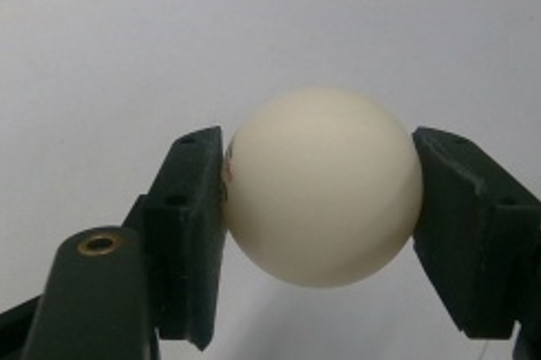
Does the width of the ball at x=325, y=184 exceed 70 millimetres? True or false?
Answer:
False
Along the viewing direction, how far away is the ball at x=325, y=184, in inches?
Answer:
Roughly 3.9 inches
